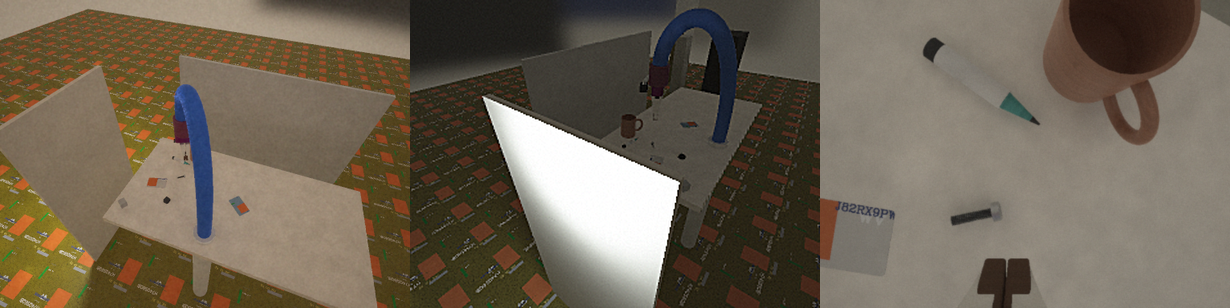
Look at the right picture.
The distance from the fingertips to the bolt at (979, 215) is 12 cm.
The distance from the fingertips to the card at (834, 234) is 19 cm.
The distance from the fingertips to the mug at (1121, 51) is 20 cm.
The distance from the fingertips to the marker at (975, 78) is 15 cm.
